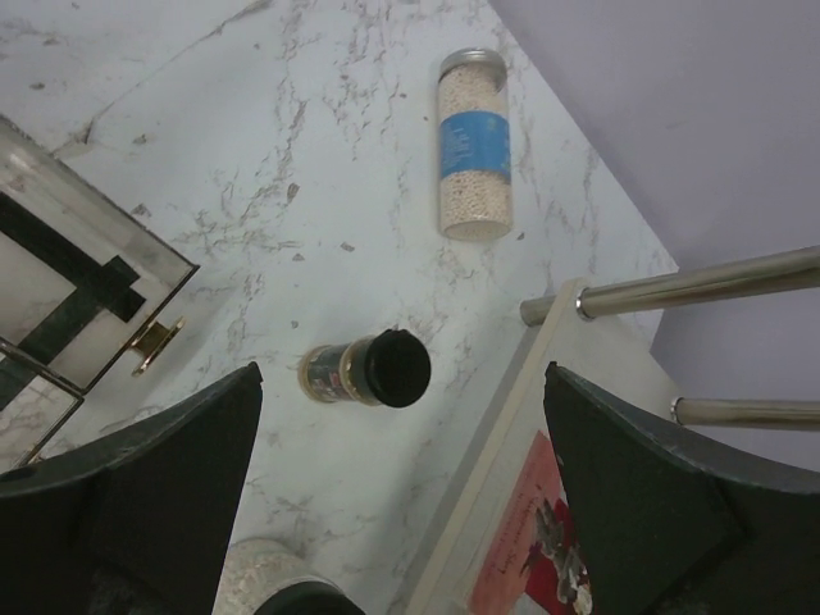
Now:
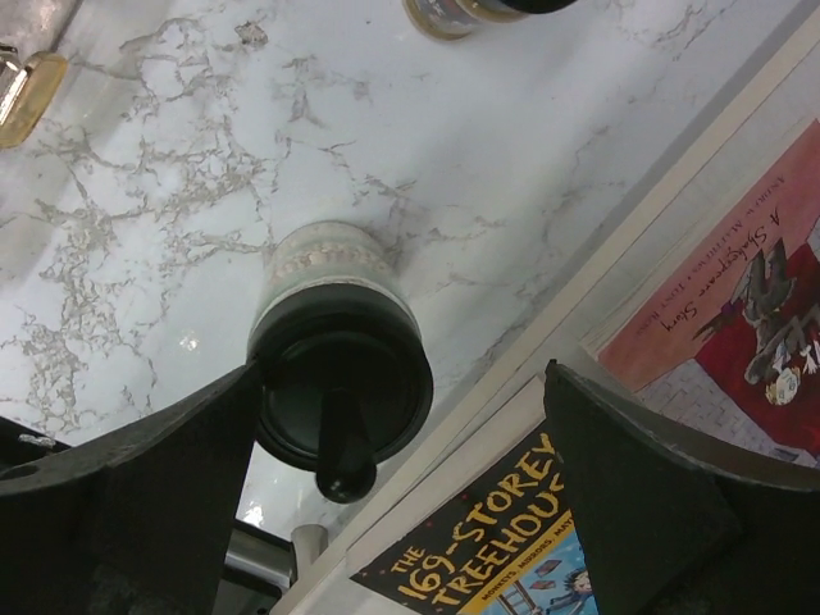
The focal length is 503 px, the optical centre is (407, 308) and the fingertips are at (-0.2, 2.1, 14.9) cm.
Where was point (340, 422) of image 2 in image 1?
out of view
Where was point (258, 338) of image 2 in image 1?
out of view
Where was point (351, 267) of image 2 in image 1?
[281, 574]
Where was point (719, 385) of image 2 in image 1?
[545, 609]
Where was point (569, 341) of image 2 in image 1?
[444, 598]
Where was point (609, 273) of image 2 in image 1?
[457, 542]
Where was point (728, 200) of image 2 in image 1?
[511, 480]
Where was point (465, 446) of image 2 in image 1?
out of view
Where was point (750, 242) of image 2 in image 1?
[530, 503]
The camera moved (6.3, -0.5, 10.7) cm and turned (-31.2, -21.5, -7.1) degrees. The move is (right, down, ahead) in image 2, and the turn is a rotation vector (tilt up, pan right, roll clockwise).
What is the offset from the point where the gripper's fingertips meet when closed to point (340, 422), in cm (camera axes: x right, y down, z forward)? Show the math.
In image 1: out of view, so can't triangulate
Depth ≈ 13.5 cm
Right of the camera = (x - centre x) · depth / focal length = (340 - 407) · 13.5 / 503 = -1.8 cm
Down from the camera = (y - centre y) · depth / focal length = (422 - 308) · 13.5 / 503 = 3.1 cm
Offset = (right, down, depth) - fingertips = (-1.8, 3.1, 13.5) - (-0.2, 2.1, 14.9) = (-1.6, 1.0, -1.4) cm
Between the fingers? yes
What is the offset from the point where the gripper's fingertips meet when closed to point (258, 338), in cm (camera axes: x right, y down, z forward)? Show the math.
In image 1: out of view, so can't triangulate
Depth ≈ 15.3 cm
Right of the camera = (x - centre x) · depth / focal length = (258 - 407) · 15.3 / 503 = -4.5 cm
Down from the camera = (y - centre y) · depth / focal length = (338 - 308) · 15.3 / 503 = 0.9 cm
Offset = (right, down, depth) - fingertips = (-4.5, 0.9, 15.3) - (-0.2, 2.1, 14.9) = (-4.3, -1.2, 0.4) cm
Between the fingers? maybe
